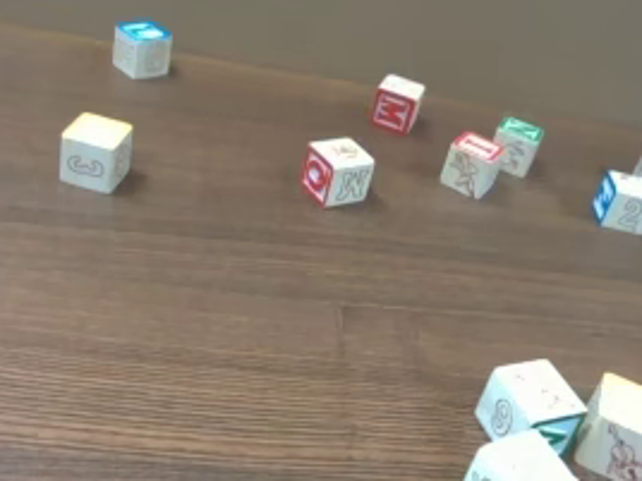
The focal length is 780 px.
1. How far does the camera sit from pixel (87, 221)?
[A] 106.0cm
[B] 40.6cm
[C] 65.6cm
[B] 40.6cm
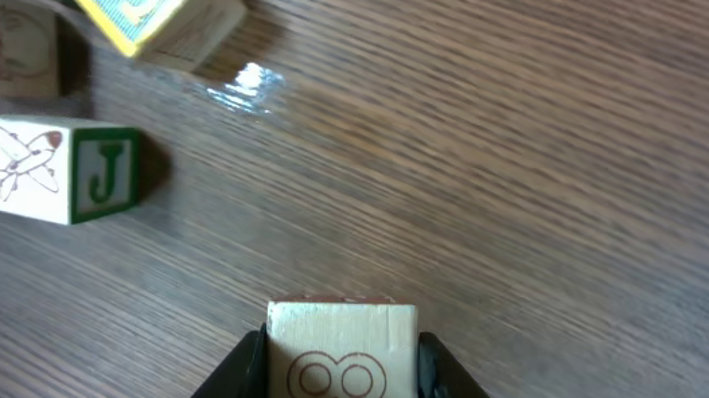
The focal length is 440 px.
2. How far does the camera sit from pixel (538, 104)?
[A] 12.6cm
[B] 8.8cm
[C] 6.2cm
[A] 12.6cm
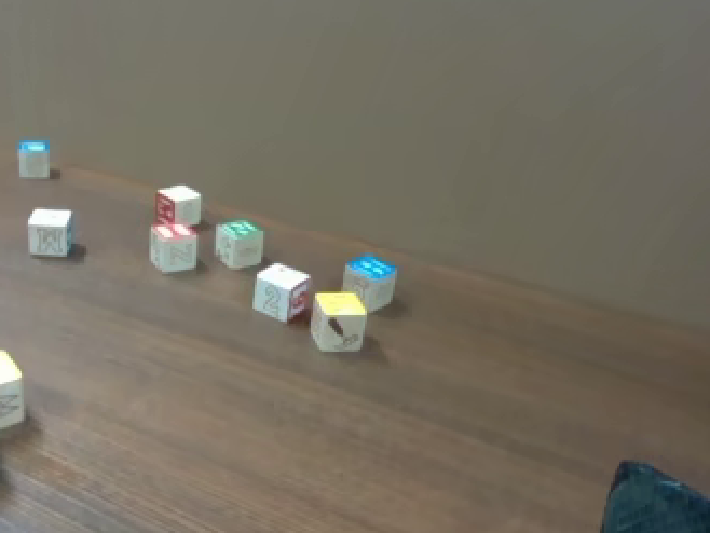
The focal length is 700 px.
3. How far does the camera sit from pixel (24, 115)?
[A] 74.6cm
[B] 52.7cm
[A] 74.6cm
